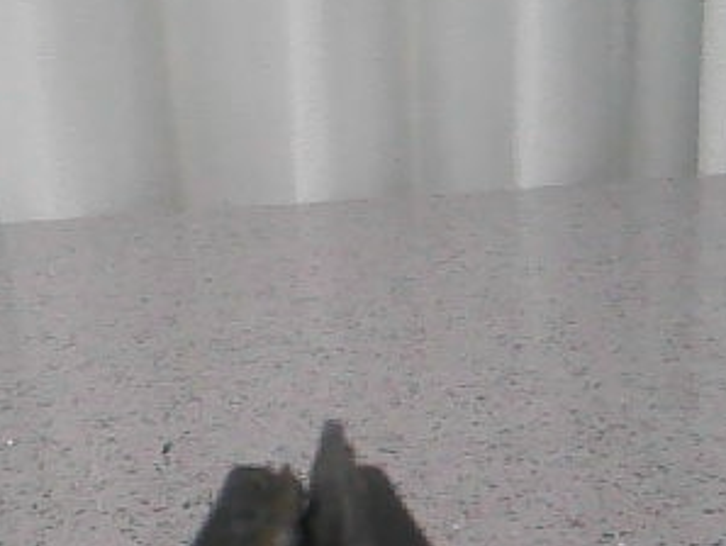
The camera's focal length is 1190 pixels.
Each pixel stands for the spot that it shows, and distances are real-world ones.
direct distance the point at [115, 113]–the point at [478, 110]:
22 cm.
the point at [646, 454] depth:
37 cm.
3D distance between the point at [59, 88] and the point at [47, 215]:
8 cm.
